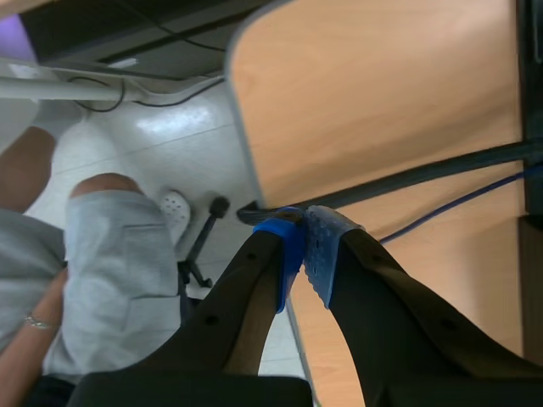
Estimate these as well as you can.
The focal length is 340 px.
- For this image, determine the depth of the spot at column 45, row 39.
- The spot at column 45, row 39 appears at a camera distance of 49.3 cm.
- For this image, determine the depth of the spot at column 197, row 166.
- The spot at column 197, row 166 appears at a camera distance of 112.0 cm.
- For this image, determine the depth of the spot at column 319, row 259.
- The spot at column 319, row 259 appears at a camera distance of 12.0 cm.
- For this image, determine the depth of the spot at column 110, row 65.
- The spot at column 110, row 65 appears at a camera distance of 63.6 cm.
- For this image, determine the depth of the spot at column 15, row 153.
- The spot at column 15, row 153 appears at a camera distance of 78.4 cm.
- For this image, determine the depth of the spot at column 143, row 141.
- The spot at column 143, row 141 appears at a camera distance of 112.2 cm.
